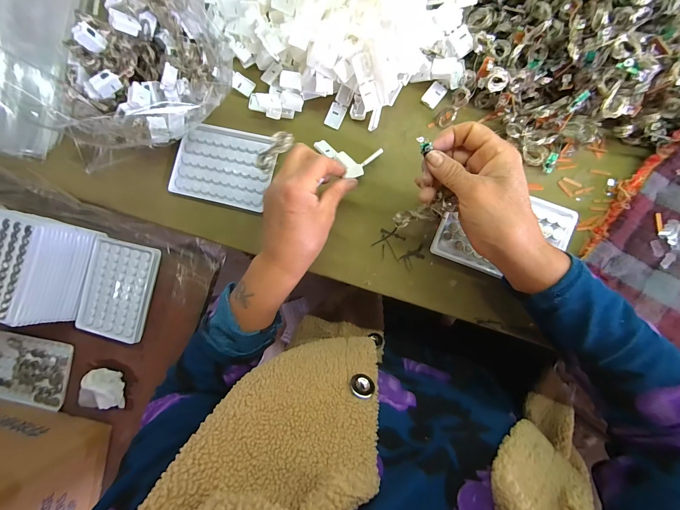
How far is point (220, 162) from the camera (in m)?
0.378
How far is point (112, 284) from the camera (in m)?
0.420
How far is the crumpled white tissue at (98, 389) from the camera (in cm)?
42.1
